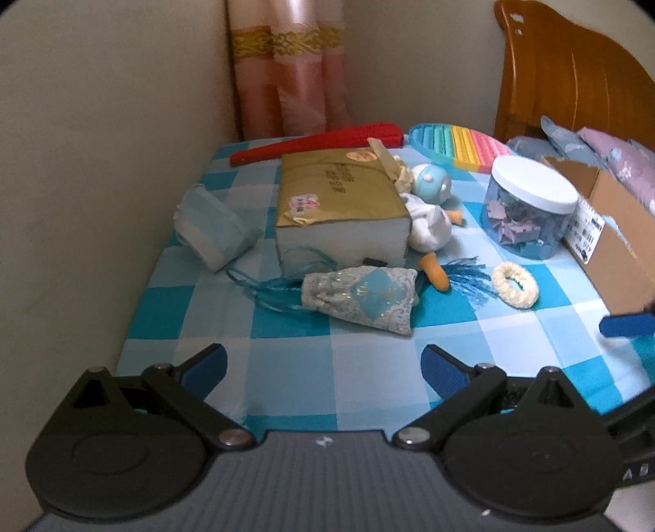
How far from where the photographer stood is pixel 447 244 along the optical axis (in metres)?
0.275

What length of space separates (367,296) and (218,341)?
110 millimetres

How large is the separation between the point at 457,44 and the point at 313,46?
0.849 m

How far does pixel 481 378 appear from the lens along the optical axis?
3.42 inches

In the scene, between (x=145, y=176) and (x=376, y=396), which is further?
(x=145, y=176)

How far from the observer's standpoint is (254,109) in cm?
57.5

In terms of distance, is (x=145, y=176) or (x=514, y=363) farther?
(x=145, y=176)

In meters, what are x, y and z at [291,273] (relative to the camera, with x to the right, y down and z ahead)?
(-0.025, -0.001, 0.231)

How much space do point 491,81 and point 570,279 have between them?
1.178 meters

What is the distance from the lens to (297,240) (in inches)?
8.33

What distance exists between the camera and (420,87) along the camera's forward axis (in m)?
1.001

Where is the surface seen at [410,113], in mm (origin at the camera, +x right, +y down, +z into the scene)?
(349, -657, 1081)

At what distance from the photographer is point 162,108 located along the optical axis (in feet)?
0.873

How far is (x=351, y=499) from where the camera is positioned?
43mm

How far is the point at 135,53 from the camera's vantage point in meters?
0.187

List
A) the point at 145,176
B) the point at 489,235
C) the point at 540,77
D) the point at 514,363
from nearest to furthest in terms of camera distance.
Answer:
the point at 514,363
the point at 145,176
the point at 489,235
the point at 540,77

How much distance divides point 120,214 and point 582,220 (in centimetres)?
44.5

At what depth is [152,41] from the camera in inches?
8.25

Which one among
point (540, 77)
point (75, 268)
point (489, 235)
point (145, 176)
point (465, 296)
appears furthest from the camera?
point (540, 77)

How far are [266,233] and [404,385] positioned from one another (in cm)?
19.2

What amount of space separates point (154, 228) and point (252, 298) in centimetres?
13.7

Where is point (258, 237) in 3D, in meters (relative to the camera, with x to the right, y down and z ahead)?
(-0.062, -0.035, 0.277)

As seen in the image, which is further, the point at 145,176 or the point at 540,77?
the point at 540,77
